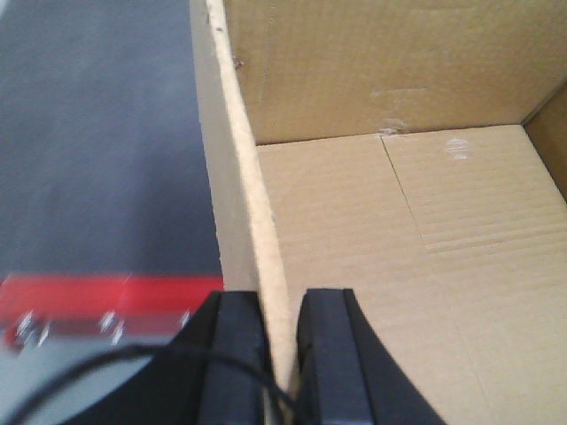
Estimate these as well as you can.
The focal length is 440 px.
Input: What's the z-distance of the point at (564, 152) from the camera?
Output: 14.7 inches.
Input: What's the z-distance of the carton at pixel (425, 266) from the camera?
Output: 12.6 inches.
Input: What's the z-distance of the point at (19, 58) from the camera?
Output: 26.3 inches.
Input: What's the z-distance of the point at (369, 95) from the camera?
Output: 12.7 inches.
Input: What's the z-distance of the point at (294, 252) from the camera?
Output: 12.6 inches.
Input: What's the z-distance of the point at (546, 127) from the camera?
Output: 15.3 inches.
